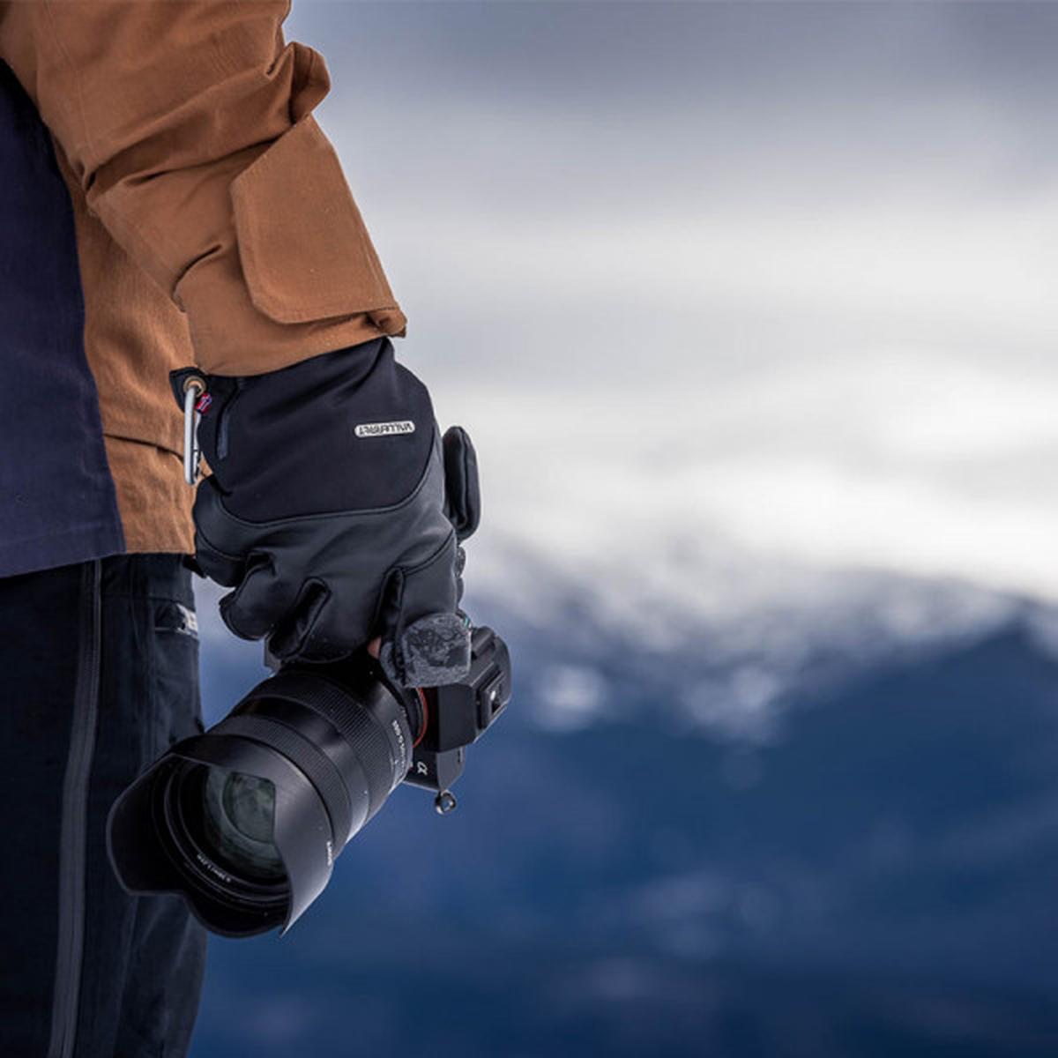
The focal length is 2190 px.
**Question:** Would a ruler show the black glove as wider than 0.05 metres? True or false?
**Answer:** true

**Question:** The black glove — depth? Give it in metres.
**Answer:** roughly 0.870 metres

